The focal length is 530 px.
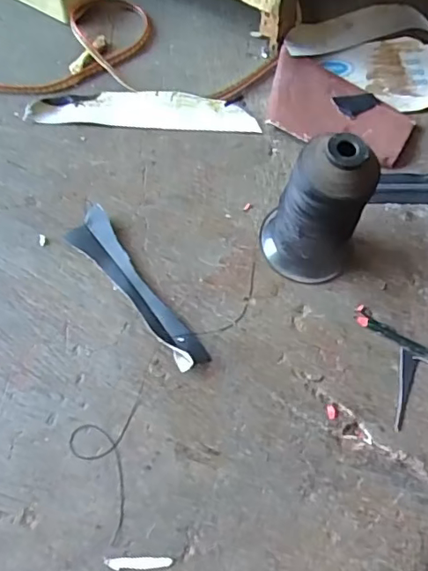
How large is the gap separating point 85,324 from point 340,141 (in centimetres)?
24.4

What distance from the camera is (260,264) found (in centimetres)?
45.9

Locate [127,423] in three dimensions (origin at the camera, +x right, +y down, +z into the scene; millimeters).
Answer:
(-66, 104, 405)

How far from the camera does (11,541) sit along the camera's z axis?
1.223 feet

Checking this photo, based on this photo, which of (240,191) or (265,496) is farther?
(240,191)

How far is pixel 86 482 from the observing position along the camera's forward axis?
1.277 ft

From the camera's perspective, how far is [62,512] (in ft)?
1.250

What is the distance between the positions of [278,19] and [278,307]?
0.943ft

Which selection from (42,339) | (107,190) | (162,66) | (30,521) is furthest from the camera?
(162,66)

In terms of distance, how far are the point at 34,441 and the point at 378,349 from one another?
27.7 centimetres

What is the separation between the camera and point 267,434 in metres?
0.408

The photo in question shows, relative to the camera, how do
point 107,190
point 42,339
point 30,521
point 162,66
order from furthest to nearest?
point 162,66
point 107,190
point 42,339
point 30,521

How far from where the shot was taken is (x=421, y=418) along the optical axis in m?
0.420

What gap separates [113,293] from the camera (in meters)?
0.442

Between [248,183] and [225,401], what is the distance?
0.200 m

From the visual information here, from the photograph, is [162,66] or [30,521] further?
[162,66]

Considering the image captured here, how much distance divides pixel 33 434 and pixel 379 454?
260 millimetres

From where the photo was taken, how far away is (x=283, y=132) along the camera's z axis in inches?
20.05

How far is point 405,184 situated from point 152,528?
363 mm

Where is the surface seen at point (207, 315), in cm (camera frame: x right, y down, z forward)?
(-0.6, 2.4, 43.9)

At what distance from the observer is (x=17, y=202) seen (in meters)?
0.474

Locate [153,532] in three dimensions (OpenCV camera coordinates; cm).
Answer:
(-4.2, 17.1, 37.9)
